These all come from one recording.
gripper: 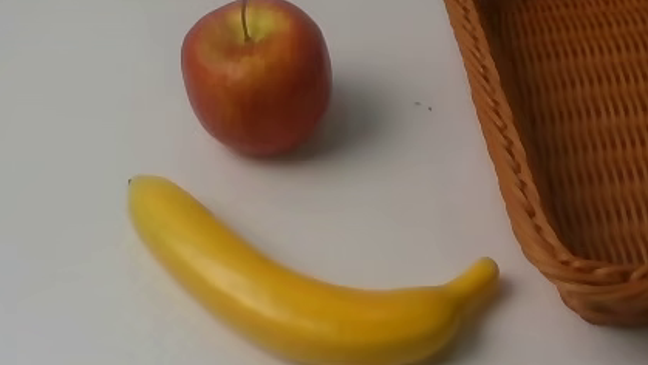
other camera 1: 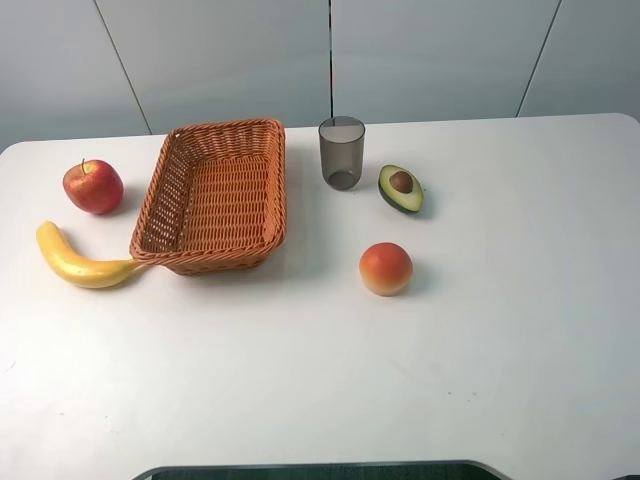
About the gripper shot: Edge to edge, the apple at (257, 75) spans 7.7cm.
